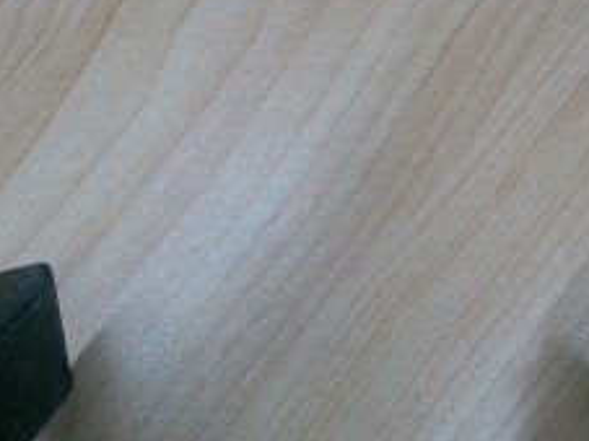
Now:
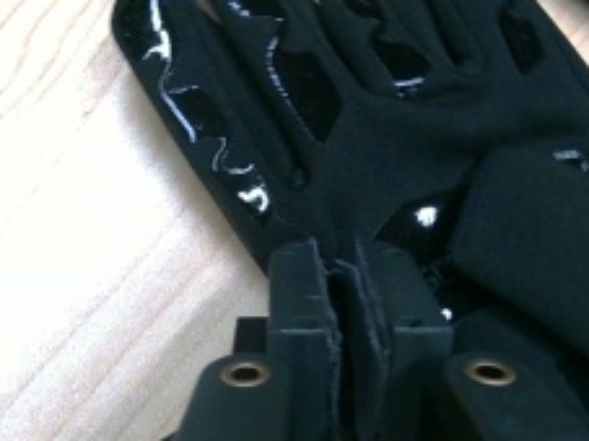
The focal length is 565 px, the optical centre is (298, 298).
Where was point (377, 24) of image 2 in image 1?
out of view
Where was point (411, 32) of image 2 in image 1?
out of view
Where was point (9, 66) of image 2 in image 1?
[3, 40]
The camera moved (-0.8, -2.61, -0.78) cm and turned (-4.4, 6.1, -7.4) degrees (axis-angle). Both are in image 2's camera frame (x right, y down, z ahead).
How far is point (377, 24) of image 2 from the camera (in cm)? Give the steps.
In image 1: out of view, so can't triangulate
Depth by eye ≈ 12.8 cm
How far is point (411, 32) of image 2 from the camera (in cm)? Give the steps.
In image 1: out of view, so can't triangulate
Depth by eye ≈ 12.9 cm
